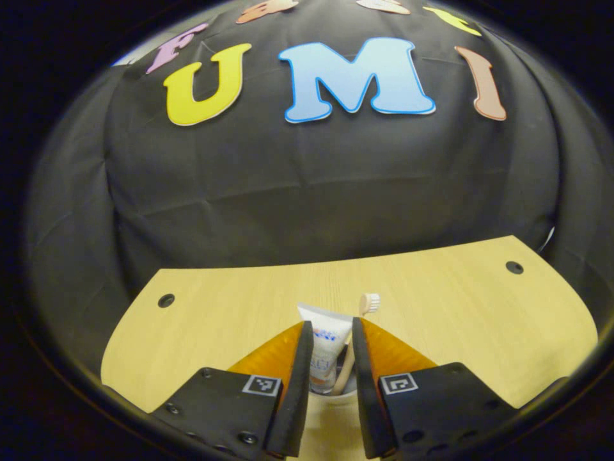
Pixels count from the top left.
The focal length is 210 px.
Prompt: I want to know how far pixel (x=200, y=354) is from the camera.
Response: 10.9 inches

Prompt: pixel (x=300, y=224) vs the toothpaste tube at (x=325, y=349), which is further away
Response: pixel (x=300, y=224)

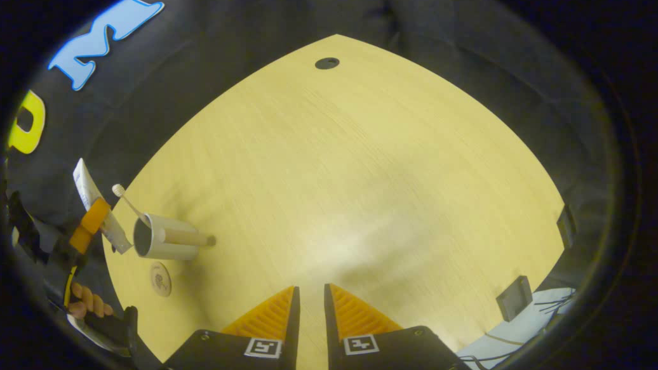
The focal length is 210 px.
Prompt: I want to know how far pixel (x=302, y=322) is from the camera.
Response: 9.0 inches

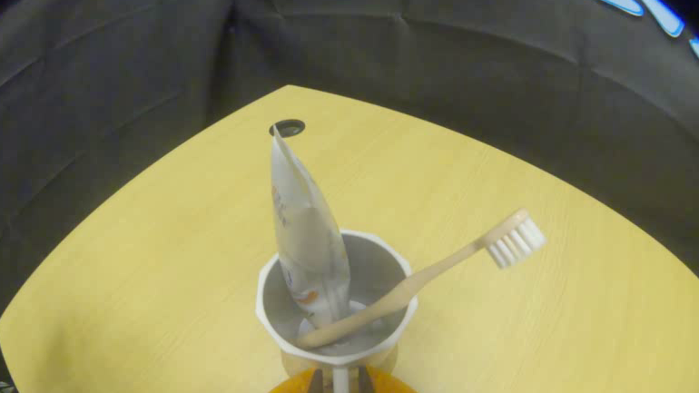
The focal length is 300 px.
Prompt: I want to know how far pixel (x=180, y=95) is from the camera.
Response: 28.3 inches

